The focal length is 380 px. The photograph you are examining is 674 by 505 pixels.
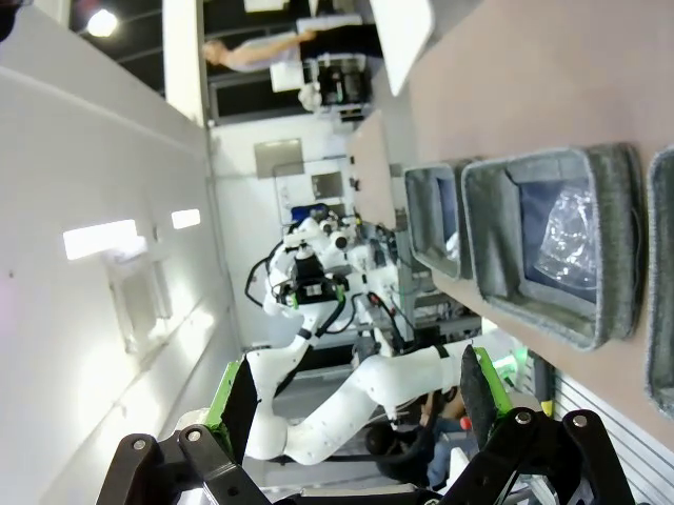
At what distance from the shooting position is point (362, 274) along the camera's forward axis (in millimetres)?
2089

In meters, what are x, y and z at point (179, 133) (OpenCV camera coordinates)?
(-1.908, -1.588, 4.318)

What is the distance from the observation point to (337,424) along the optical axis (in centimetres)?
84.2

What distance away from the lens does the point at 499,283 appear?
1.925 feet

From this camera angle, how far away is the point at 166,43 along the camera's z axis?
15.157ft

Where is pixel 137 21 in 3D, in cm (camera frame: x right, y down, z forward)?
(-281.1, -343.3, 422.2)

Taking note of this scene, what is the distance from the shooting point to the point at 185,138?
4551 millimetres

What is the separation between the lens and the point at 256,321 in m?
5.777

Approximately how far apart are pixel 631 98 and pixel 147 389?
10.222 ft

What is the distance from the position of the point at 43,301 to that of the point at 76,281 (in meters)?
0.358

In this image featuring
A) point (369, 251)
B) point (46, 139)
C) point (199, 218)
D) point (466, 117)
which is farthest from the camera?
point (199, 218)

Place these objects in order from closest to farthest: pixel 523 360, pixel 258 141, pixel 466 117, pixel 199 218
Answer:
pixel 466 117 → pixel 523 360 → pixel 199 218 → pixel 258 141

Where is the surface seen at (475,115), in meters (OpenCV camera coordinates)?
(0.265, -0.277, 0.659)

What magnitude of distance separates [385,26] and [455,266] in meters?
1.261

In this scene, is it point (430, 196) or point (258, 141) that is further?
point (258, 141)

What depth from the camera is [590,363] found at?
42.7cm

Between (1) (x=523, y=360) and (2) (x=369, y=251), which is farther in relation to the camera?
(2) (x=369, y=251)

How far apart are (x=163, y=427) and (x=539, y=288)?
305.4cm

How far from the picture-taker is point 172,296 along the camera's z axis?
3481mm

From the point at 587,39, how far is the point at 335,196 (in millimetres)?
5396

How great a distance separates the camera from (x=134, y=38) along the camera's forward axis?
432.6cm

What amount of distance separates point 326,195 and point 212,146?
1912 millimetres

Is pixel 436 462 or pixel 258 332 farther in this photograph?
pixel 258 332
